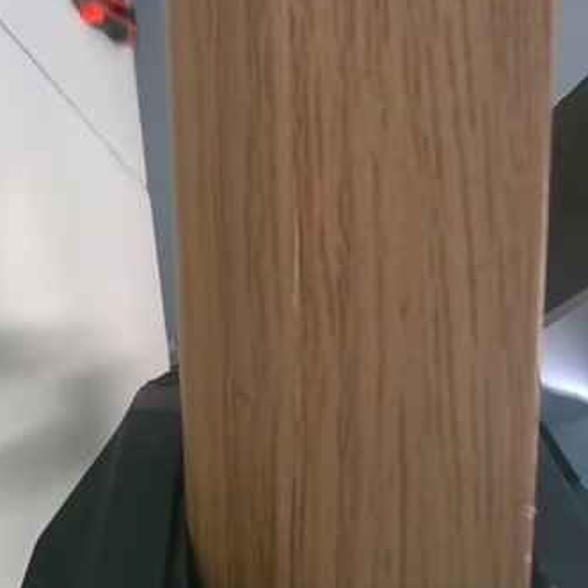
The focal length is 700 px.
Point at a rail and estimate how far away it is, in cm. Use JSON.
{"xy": [357, 322], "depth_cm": 5.5}
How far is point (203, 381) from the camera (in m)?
0.058
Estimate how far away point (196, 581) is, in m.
0.061
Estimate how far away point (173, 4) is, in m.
0.058
